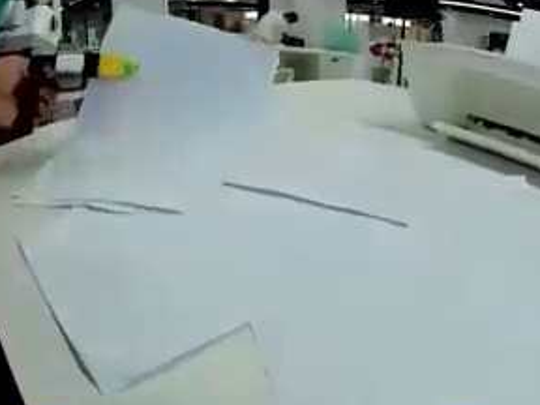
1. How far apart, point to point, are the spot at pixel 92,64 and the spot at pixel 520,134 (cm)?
~61.5 cm
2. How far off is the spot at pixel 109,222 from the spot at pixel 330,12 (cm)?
~621.5 cm
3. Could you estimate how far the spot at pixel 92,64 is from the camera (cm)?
~40.9 cm
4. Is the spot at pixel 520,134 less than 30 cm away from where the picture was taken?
No
